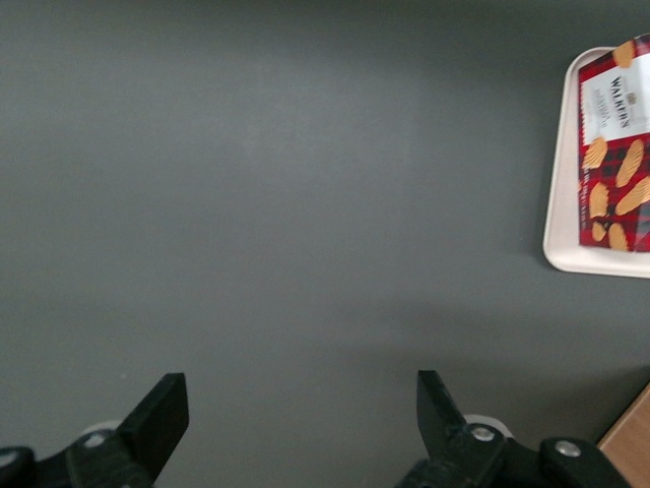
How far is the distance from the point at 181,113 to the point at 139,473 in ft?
1.72

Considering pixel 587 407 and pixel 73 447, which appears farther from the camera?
pixel 587 407

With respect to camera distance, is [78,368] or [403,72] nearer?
[403,72]

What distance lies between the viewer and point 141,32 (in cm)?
52.0

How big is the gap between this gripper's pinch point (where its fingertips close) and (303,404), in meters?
0.42

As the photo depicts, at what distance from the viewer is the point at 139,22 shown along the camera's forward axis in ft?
1.71

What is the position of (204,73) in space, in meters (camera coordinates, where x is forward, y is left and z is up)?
(0.519, 0.163, 0.232)

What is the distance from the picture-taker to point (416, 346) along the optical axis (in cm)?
52.6

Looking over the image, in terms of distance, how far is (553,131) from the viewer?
1.581 feet

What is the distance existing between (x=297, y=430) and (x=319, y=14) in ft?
1.83

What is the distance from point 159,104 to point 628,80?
1.797ft

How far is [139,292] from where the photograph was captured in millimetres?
563

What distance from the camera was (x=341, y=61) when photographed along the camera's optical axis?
19.63 inches

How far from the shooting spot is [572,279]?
19.50 inches

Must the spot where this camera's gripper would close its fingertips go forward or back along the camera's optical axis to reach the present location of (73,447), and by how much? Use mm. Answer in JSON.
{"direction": "back", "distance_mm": 61}

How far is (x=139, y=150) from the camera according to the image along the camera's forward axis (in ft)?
1.77

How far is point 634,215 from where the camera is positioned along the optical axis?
40.3 cm

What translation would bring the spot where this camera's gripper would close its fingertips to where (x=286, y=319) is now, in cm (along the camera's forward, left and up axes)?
(37.9, 4.4, -4.4)

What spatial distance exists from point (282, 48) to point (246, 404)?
488 mm

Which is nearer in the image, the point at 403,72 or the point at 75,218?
the point at 403,72

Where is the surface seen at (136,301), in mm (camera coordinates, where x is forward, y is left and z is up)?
(565, 275, -75)

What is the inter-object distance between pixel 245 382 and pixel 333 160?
334mm

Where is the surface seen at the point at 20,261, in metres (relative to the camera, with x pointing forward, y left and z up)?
(0.576, 0.452, -0.018)

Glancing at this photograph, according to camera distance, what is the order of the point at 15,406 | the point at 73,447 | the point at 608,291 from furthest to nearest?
the point at 15,406
the point at 608,291
the point at 73,447

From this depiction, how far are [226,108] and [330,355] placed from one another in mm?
360

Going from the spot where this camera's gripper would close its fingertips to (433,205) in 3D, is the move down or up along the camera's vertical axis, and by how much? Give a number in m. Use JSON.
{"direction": "up", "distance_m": 0.108}

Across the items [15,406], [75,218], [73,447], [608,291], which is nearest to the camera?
[73,447]
